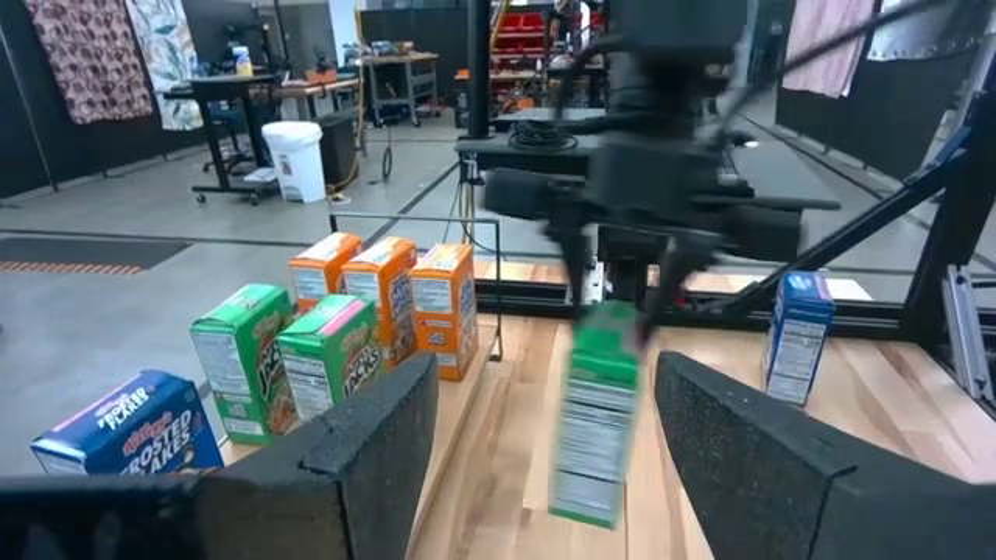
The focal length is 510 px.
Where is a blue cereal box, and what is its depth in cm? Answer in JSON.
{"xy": [803, 302], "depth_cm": 49.0}
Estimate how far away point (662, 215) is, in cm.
25.8
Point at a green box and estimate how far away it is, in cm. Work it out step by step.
Pixel: (330, 347)
Edge pixels: (288, 377), (377, 322)
Size in the image = sqrt((377 - 288)^2 + (377 - 322)^2) = 105 px
Actual size ≈ 8.1 cm
Distance from the camera = focal length * actual size / size in the image = 510 * 8.1 / 105 = 39.3 cm
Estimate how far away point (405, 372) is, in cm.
9.3
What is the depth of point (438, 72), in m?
5.941
